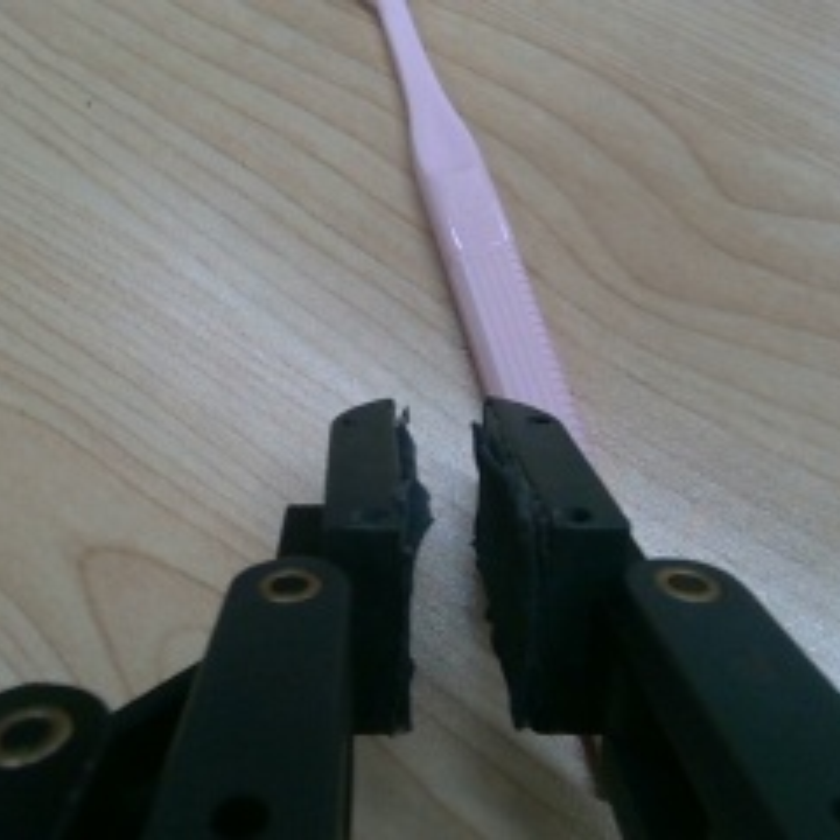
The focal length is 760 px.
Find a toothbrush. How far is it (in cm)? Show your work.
Position in the image: (519, 376)
Edges: (439, 237), (501, 214)
Size in pixels = √((501 - 439)² + (237 - 214)²) = 66 px
Physical size ≈ 1.2 cm
Distance = focal length × physical size / size in pixels = 760 × 1.2 / 66 = 13.8 cm
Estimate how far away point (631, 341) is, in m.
0.13
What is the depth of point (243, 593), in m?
0.07
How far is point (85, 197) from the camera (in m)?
0.15
